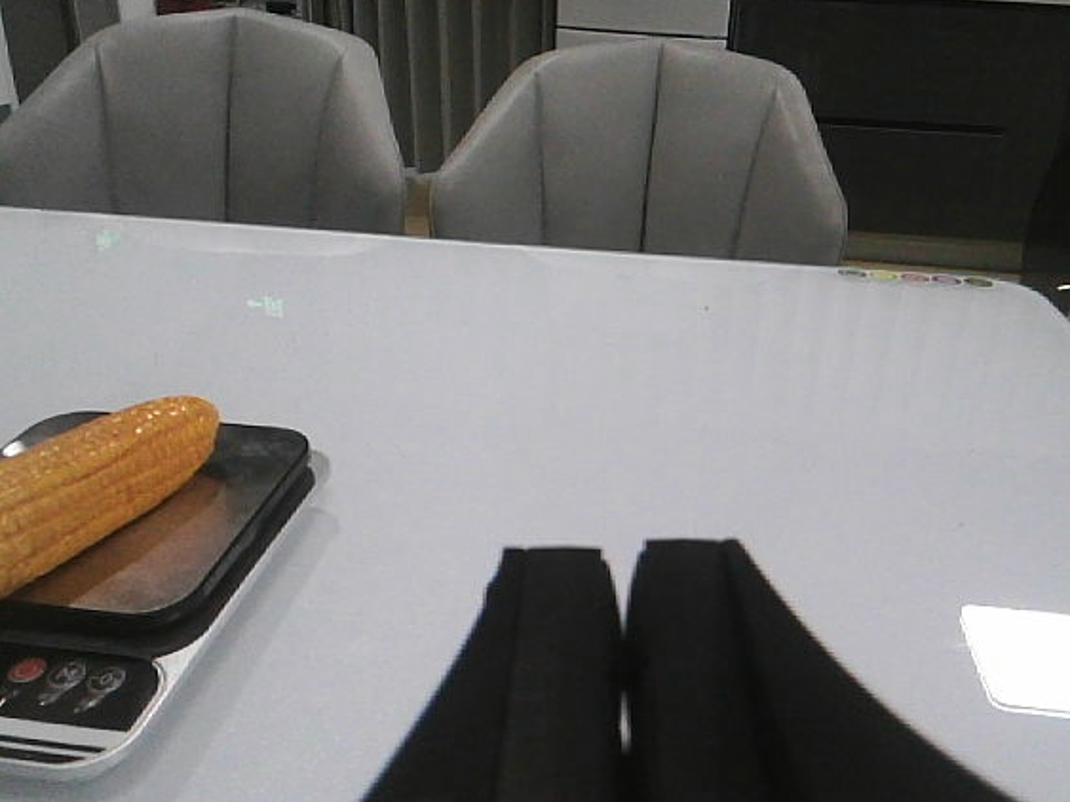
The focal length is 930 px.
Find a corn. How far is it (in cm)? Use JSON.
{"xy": [80, 485], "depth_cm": 35.5}
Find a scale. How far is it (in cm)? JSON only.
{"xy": [109, 630], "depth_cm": 33.9}
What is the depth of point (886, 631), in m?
0.41
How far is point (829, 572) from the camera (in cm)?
44.2
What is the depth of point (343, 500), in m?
0.47
